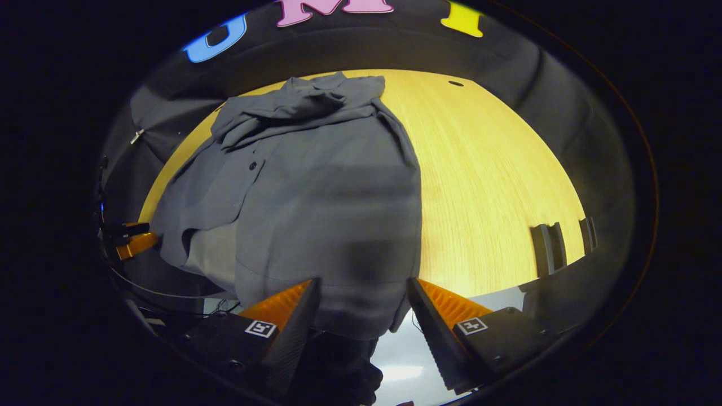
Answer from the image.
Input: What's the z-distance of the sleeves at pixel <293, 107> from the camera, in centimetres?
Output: 21.7
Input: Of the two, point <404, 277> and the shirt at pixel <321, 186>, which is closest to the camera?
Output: point <404, 277>
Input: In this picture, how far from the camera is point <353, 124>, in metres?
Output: 0.268
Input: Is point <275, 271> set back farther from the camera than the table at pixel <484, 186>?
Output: No
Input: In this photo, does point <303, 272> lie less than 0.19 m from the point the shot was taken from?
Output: Yes
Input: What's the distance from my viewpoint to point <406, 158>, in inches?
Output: 8.3
